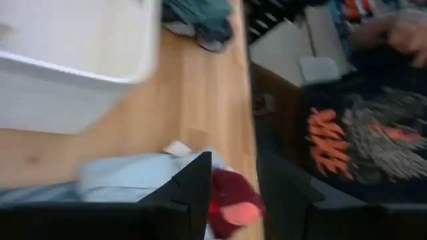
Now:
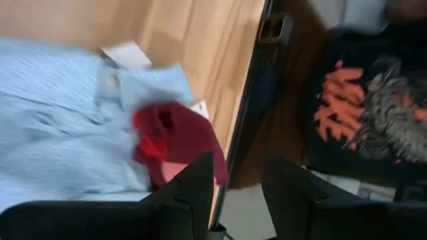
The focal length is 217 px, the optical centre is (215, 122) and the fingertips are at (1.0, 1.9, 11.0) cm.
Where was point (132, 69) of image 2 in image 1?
[184, 156]
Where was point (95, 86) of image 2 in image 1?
[169, 172]
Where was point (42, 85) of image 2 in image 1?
[144, 177]
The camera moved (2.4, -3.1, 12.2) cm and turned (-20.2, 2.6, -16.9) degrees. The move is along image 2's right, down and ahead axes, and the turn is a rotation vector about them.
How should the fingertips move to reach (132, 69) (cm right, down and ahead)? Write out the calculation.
Same point in image 1: (184, 156)
Lens distortion: small
Corrected for the turn = (184, 156) rotated by (20.2, -2.6, 16.9) degrees = (176, 67)
Shift in x = 176 - 132 = 44 px
Pixels from centre = 176 - 215 = -39 px
Depth = (focal length × move right - pixels from centre × move ahead) / shift = (217 × 2.4 - (-39) × 12.2) / 44 = (520.8 - (-475.8)) / 44 = 996.6 / 44 = 22.7 cm
Right of the camera = (x - centre x) × depth / focal length = (132 - 215) × 22.7 / 217 = -8.7 cm
Down from the camera = (y - centre y) × depth / focal length = (69 - 122) × 22.7 / 217 = -5.5 cm
Offset = (right, down, depth) - fingertips = (-8.7, -5.5, 22.7) - (1.0, 1.9, 11.0) = (-9.7, -7.4, 11.7) cm
Is that point where the fingertips would close? no
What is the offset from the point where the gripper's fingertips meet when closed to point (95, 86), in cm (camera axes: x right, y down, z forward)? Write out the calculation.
Same point in image 1: (169, 172)
Lens distortion: small
Corrected for the turn = (169, 172) rotated by (20.2, -2.6, 16.9) degrees = (158, 79)
Shift in x = 158 - 95 = 63 px
Pixels from centre = 158 - 215 = -57 px
Depth = (focal length × move right - pixels from centre × move ahead) / shift = (217 × 2.4 - (-57) × 12.2) / 63 = (520.8 - (-695.4)) / 63 = 1216.2 / 63 = 19.3 cm
Right of the camera ≈ -10.8 cm
Down from the camera ≈ -3.2 cm
Offset = (right, down, depth) - fingertips = (-10.8, -3.2, 19.3) - (1.0, 1.9, 11.0) = (-11.8, -5.1, 8.3) cm
Is that point where the fingertips would close? no
